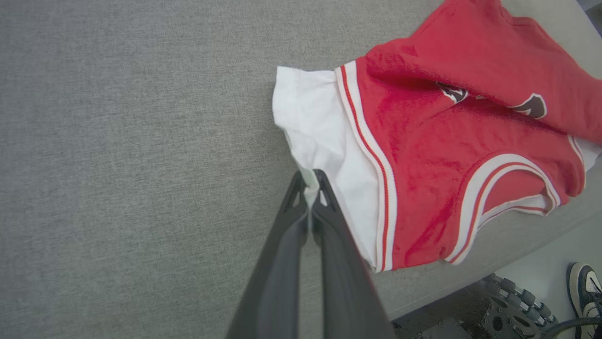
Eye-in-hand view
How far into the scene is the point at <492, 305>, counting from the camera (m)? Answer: 0.404 m
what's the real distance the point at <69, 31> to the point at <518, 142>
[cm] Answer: 40.9 cm
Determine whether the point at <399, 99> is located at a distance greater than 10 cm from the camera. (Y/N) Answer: Y
